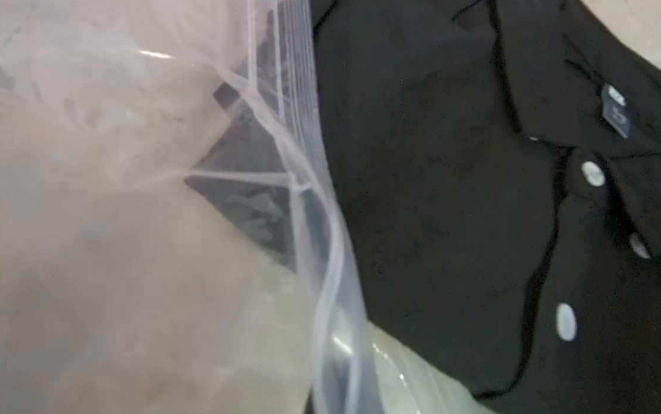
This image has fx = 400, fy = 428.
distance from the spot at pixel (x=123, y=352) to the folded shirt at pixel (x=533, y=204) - 16.2 centimetres
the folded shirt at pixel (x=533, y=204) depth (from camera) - 16.9 centimetres
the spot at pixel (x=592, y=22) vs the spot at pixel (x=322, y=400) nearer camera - the spot at pixel (x=322, y=400)
